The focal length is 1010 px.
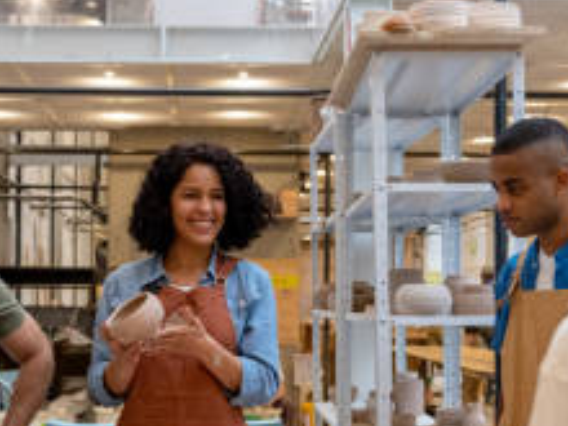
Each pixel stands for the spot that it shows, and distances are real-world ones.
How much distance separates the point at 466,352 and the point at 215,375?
7296mm

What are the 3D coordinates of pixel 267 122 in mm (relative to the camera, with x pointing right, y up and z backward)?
(-189, 924, -10552)

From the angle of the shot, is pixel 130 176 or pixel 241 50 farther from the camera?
pixel 130 176

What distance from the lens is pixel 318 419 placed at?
435cm

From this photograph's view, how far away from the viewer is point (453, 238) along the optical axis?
371 cm

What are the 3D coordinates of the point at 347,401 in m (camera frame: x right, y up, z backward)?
(0.21, -0.65, -3.46)

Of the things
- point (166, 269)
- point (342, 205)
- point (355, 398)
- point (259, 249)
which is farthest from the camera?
point (259, 249)

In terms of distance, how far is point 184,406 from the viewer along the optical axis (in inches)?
93.6

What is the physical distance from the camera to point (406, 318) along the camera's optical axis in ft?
10.0

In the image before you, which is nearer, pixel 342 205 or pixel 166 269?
pixel 166 269

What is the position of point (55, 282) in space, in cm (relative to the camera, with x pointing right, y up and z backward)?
(-222, -67, -962)

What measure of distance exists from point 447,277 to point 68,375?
5.20 meters

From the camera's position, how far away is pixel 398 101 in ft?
11.8

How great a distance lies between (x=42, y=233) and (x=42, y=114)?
781cm

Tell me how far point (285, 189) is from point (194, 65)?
2660 millimetres

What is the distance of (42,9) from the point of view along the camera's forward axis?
29.6 feet

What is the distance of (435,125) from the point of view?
3786 mm

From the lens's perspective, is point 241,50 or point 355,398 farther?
point 241,50

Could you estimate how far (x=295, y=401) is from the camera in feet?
22.8

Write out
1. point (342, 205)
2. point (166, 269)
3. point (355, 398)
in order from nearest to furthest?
point (166, 269) < point (342, 205) < point (355, 398)

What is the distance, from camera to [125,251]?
423 inches

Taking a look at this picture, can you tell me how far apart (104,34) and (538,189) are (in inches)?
246

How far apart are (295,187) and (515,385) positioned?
27.5 ft
